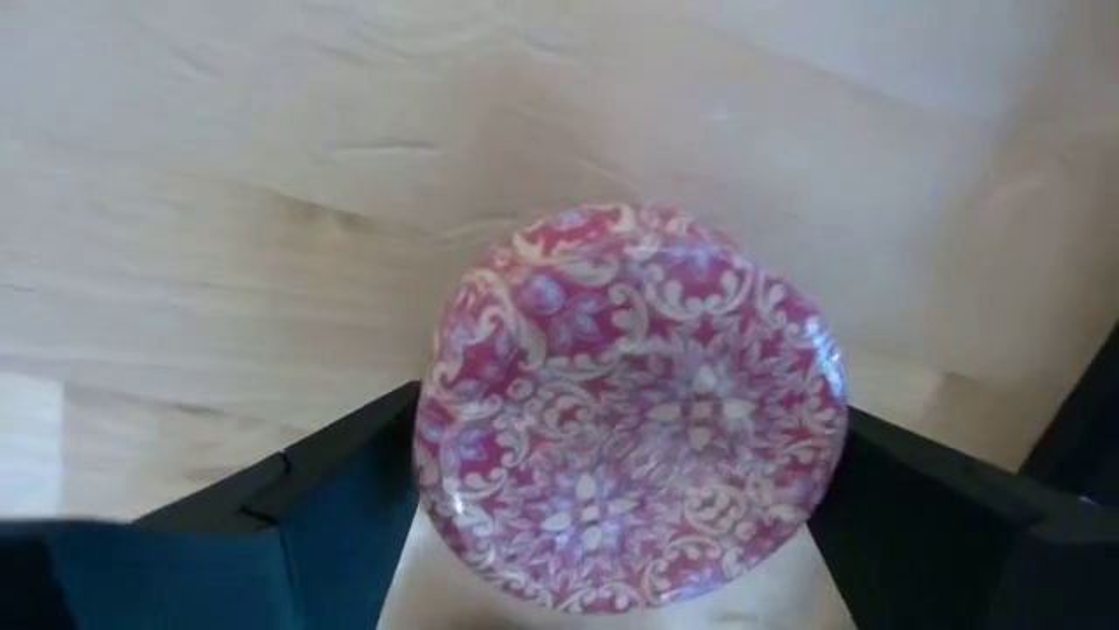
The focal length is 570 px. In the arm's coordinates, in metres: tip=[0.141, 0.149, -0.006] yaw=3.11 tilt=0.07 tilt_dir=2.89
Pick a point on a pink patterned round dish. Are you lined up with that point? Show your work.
Pink patterned round dish: pixel (635, 457)
Going straight down, the gripper lands at: (611, 407)
Offset right in the image: about -0.001 m
Offset up in the image: about 0.008 m (as if seen from straight overhead; perspective puts the point's pixel below the landing spot)
Image right, in the arm's axes = (cos(yaw), sin(yaw)) = (cos(3.11), sin(3.11)) = (-1.000, 0.032)
Image up, in the arm's axes = (-sin(yaw), cos(yaw)) = (-0.032, -1.000)
Move = offset right * image right + offset up * image up = -0.001 * (-1.000, 0.032) + 0.008 * (-0.032, -1.000) = (0.001, -0.008) m
Goal = tip + move = (0.141, 0.149) + (0.001, -0.008) = (0.142, 0.141) m
Length of the move = sqrt(0.001^2 + (-0.008)^2) = 0.008 m
Lined up (within 0.02 m)? 0.008 < 0.02, so yes
